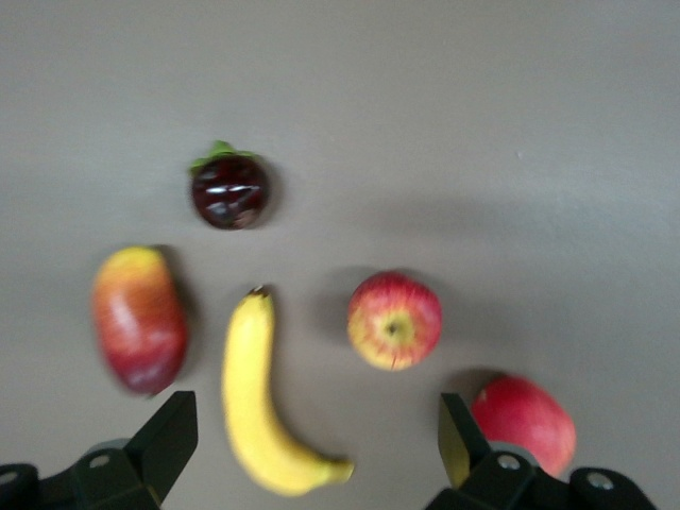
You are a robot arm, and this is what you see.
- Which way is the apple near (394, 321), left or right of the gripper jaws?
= right
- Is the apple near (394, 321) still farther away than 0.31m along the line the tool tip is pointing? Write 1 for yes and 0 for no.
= 0
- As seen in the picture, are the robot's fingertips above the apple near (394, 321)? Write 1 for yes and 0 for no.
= 0
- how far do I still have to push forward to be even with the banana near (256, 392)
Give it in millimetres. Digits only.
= 171
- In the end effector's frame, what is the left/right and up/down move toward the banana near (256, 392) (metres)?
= 0.062 left, then 0.063 down
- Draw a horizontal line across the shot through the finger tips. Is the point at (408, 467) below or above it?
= below
